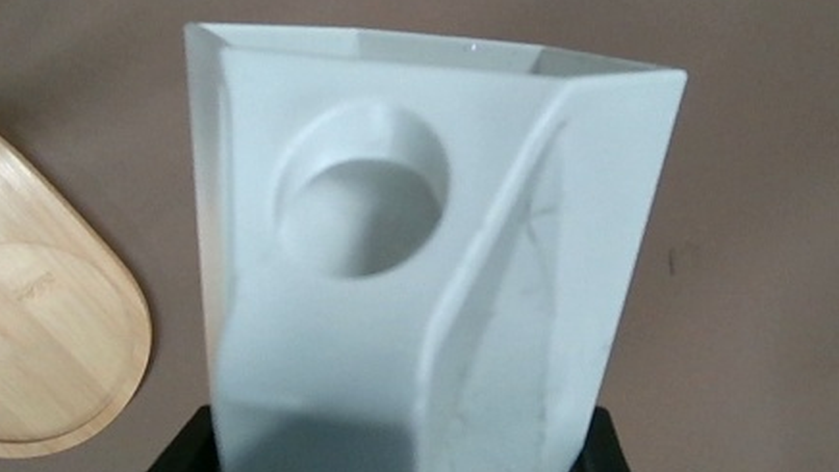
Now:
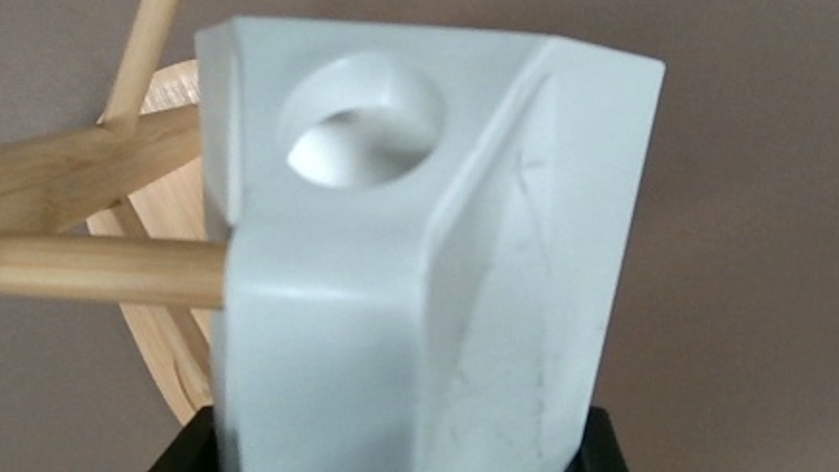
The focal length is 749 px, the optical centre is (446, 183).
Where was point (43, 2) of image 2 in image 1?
out of view
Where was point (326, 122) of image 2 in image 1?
moved
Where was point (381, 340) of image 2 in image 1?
moved
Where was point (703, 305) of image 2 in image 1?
hidden
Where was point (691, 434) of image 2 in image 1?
hidden
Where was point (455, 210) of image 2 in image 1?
moved
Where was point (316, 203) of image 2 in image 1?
moved
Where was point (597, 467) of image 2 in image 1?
on the gripper
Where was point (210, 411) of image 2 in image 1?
on the gripper
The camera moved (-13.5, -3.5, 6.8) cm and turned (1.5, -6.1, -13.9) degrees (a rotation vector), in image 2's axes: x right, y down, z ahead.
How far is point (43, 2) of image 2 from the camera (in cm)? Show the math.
In image 1: out of view, so can't triangulate
Depth by eye ≈ 34.9 cm
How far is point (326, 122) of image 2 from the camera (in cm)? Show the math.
In image 1: it moved, so can't triangulate
Depth by eye ≈ 11.4 cm
